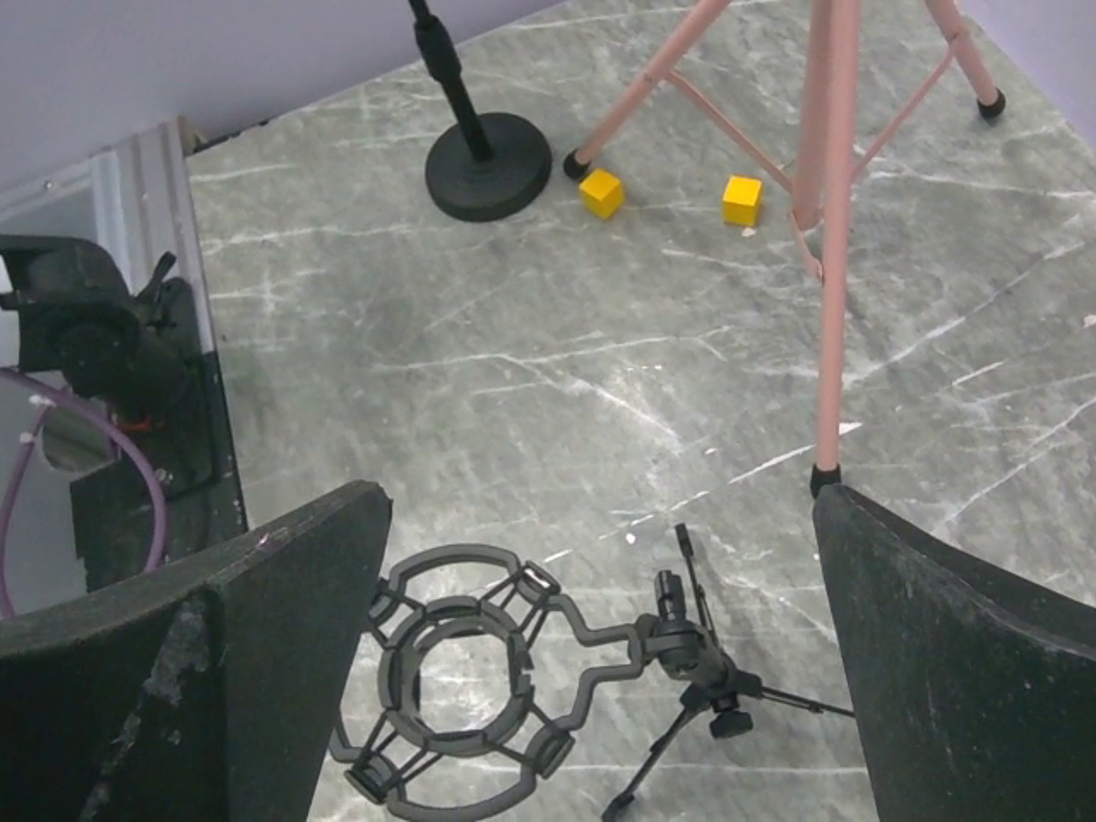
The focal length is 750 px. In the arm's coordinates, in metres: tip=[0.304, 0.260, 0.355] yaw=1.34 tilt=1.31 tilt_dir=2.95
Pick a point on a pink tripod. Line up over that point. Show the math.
Pink tripod: pixel (839, 166)
Spot straight below the gripper: (661, 619)
Offset right in the image ~ 0.093 m
Offset up in the image ~ 0.224 m
Image right, in the arm's axes = (cos(yaw), sin(yaw)) = (cos(1.34), sin(1.34)) = (0.229, 0.973)
Image up, in the arm's axes = (-sin(yaw), cos(yaw)) = (-0.973, 0.229)
Move = offset right * image right + offset up * image up = 0.093 * (0.229, 0.973) + 0.224 * (-0.973, 0.229) = (-0.197, 0.142) m
Goal = tip + move = (0.304, 0.260) + (-0.197, 0.142) = (0.107, 0.402) m
Distance to move = sqrt((-0.197)**2 + 0.142**2) = 0.243 m
Already lined up (within 0.02 m)? 0.243 >= 0.02, so no
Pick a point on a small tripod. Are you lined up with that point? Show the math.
Small tripod: pixel (679, 641)
Spot straight below the gripper: (661, 619)
Offset right in the image ~ 0.006 m
Offset up in the image ~ -0.008 m
Image right, in the arm's axes = (cos(yaw), sin(yaw)) = (cos(1.34), sin(1.34)) = (0.229, 0.973)
Image up, in the arm's axes = (-sin(yaw), cos(yaw)) = (-0.973, 0.229)
Move = offset right * image right + offset up * image up = 0.006 * (0.229, 0.973) + (-0.008) * (-0.973, 0.229) = (0.009, 0.004) m
Goal = tip + move = (0.304, 0.260) + (0.009, 0.004) = (0.313, 0.264) m
Distance to move = sqrt(0.009**2 + 0.004**2) = 0.010 m
Lined up (within 0.02 m)? 0.010 < 0.02, so yes
